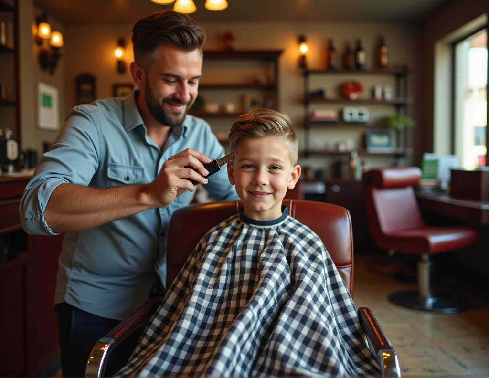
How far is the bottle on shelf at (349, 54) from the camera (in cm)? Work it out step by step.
Edge pixels: (348, 43), (348, 69)
Actual size: about 35.2 cm
Size in pixels = 69 - 43 = 26 px
Focal length: about 430 px
Depth = focal length * actual size / size in pixels = 430 * 35.2 / 26 = 582.2 cm
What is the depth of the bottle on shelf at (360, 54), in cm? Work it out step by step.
Edge pixels: (359, 39), (361, 69)
Actual size: about 41.0 cm
Size in pixels = sqrt((361 - 359)^2 + (69 - 39)^2) = 30 px
Depth = focal length * actual size / size in pixels = 430 * 41.0 / 30 = 587.7 cm
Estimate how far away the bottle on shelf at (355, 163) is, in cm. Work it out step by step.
Edge pixels: (354, 149), (357, 180)
Actual size: about 38.4 cm
Size in pixels = sqrt((357 - 354)^2 + (180 - 149)^2) = 31 px
Depth = focal length * actual size / size in pixels = 430 * 38.4 / 31 = 532.6 cm
